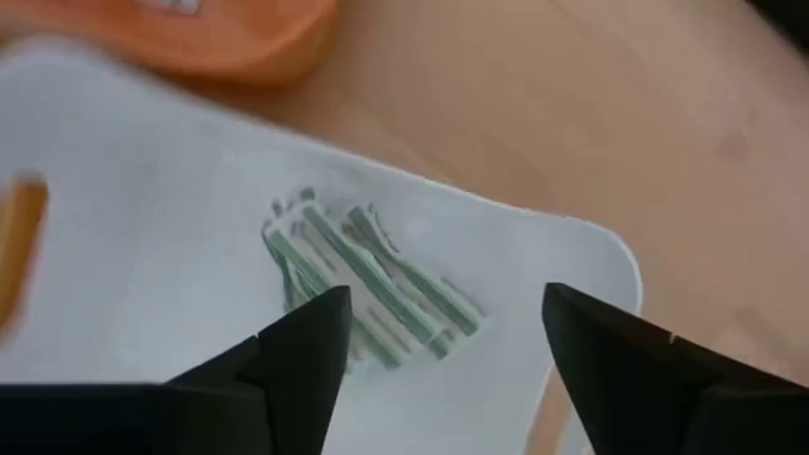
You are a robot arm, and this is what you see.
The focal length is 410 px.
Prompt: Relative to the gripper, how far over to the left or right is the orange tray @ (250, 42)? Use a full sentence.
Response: The lateral move that lines the hand up with the orange tray @ (250, 42) is 5.7 cm left.

